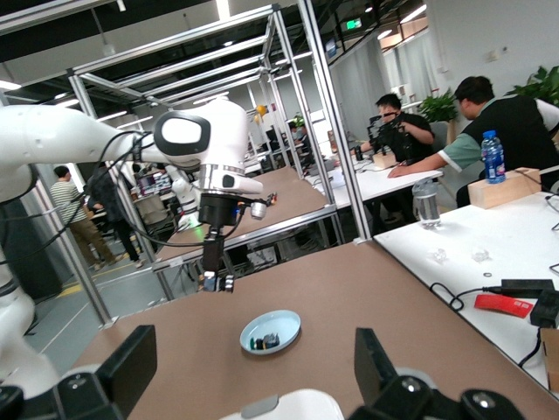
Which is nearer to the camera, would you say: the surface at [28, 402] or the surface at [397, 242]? the surface at [28, 402]
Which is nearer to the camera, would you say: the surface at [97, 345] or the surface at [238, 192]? the surface at [238, 192]
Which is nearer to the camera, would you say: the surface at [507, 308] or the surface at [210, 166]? the surface at [210, 166]
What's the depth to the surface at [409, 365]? 0.738 meters
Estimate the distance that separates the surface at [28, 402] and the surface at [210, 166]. 0.542 meters
